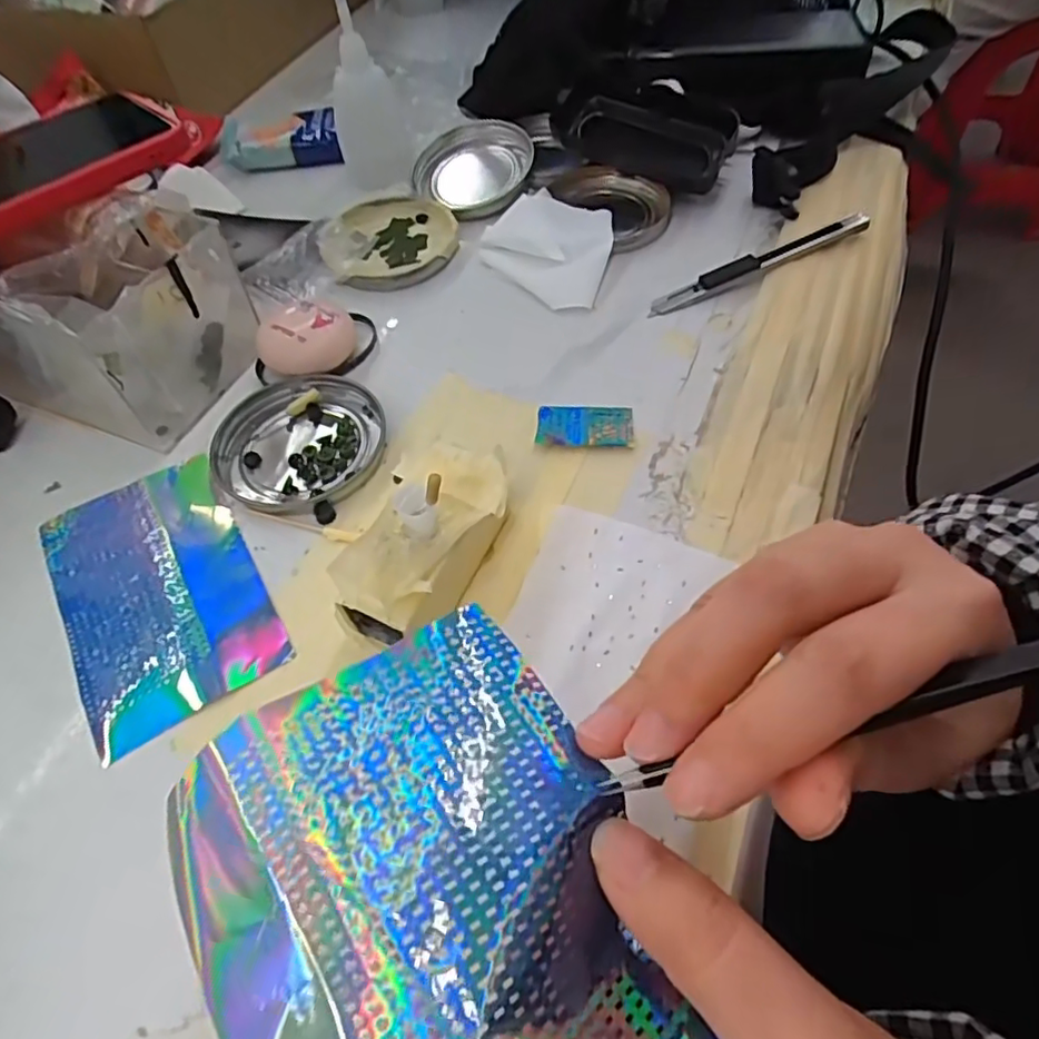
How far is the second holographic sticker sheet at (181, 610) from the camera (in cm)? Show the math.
Edge pixels: (100, 495), (197, 711)
Actual size ~ 9.8 cm
Size in pixels = sqrt((197 - 100)**2 + (711 - 495)**2) = 237 px
Focal length ~ 670 px
Distance from the camera = focal length * actual size / size in pixels = 670 * 9.8 / 237 = 27.7 cm
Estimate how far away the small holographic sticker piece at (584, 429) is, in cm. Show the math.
Edge pixels: (536, 426), (633, 426)
Actual size ~ 4.6 cm
Size in pixels = 633 - 536 = 97 px
Distance from the camera = focal length * actual size / size in pixels = 670 * 4.6 / 97 = 31.8 cm
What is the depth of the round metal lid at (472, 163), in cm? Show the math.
Edge pixels: (413, 169), (531, 168)
Actual size ~ 7.5 cm
Size in pixels = sqrt((531 - 413)**2 + (169 - 168)**2) = 118 px
Distance from the camera = focal length * actual size / size in pixels = 670 * 7.5 / 118 = 42.6 cm
